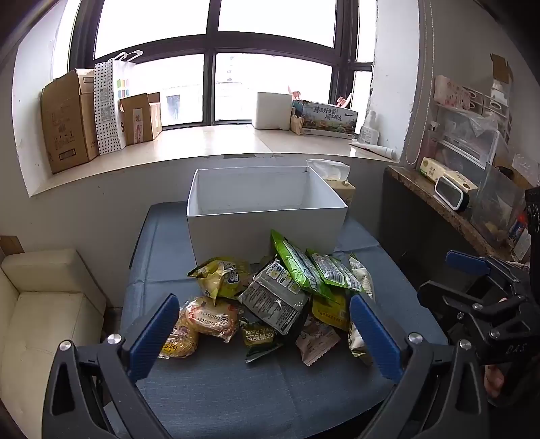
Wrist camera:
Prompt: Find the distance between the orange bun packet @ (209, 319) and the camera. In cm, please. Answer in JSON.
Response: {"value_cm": 26.5}

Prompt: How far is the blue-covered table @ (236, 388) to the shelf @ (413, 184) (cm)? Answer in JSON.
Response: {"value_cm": 75.3}

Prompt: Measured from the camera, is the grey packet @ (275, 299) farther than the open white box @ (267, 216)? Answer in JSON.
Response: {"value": false}

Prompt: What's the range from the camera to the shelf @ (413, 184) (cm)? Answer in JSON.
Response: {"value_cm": 57.2}

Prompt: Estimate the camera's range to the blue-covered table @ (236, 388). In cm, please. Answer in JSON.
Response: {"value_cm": 21.9}

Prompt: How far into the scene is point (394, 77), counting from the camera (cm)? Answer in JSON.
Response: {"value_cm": 56.4}

